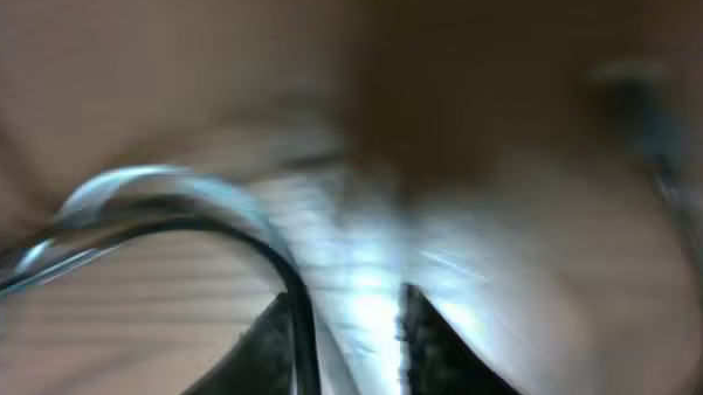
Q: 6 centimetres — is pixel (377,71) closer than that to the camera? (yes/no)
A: no
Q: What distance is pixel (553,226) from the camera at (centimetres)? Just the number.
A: 11.2
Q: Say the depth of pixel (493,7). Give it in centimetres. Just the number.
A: 9.9
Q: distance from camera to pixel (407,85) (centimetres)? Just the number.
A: 10.9
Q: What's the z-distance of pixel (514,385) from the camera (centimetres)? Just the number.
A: 13.0
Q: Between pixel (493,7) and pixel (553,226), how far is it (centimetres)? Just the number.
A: 6.4
